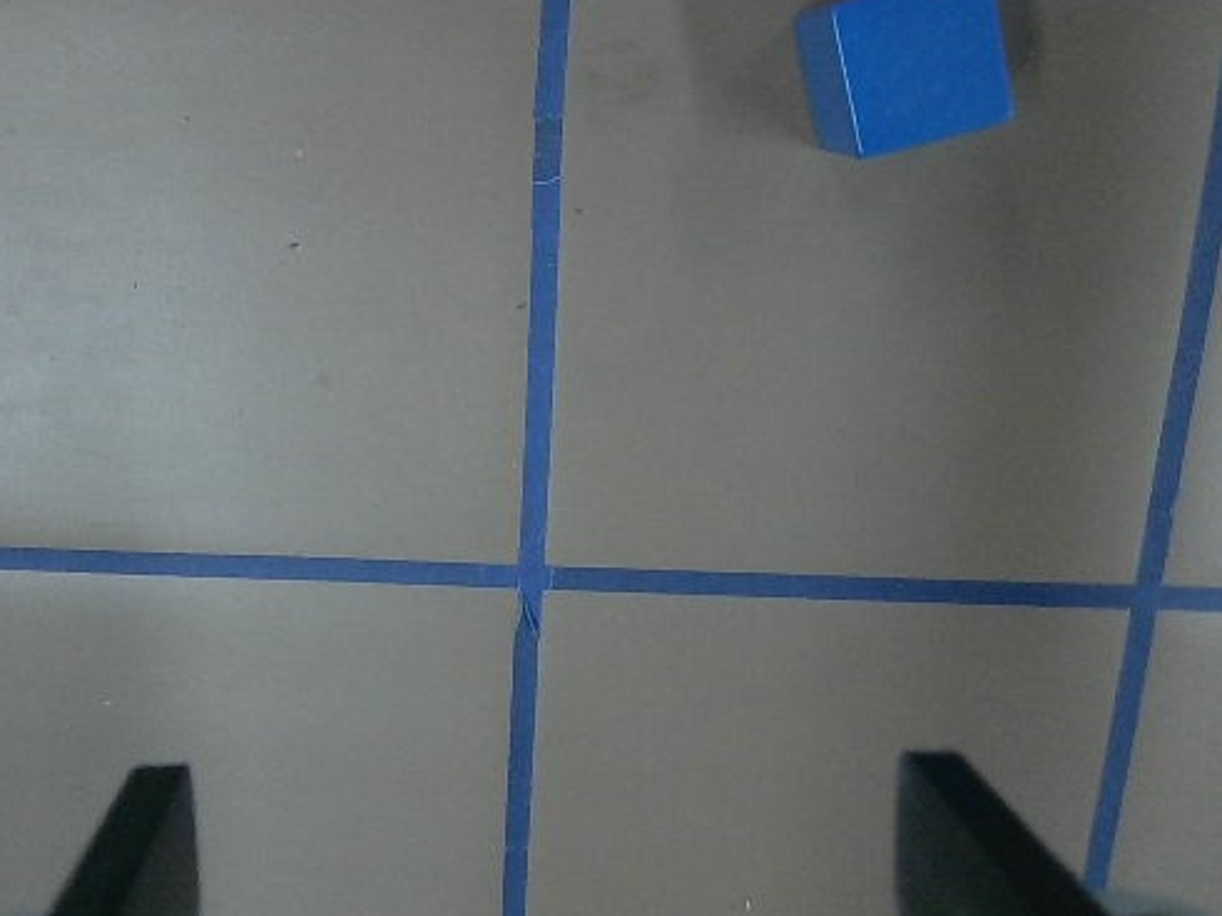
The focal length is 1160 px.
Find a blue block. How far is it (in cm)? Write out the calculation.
Location: (904, 63)
Endpoints: (806, 90), (1001, 41)
Size in pixels = √((1001 − 806)² + (90 − 41)²) = 201 px
True size ≈ 6.2 cm
Depth = focal length × true size / size in pixels = 1160 × 6.2 / 201 = 35.8 cm
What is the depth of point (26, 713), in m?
0.48
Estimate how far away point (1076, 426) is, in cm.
43.3
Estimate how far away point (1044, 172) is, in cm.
41.2
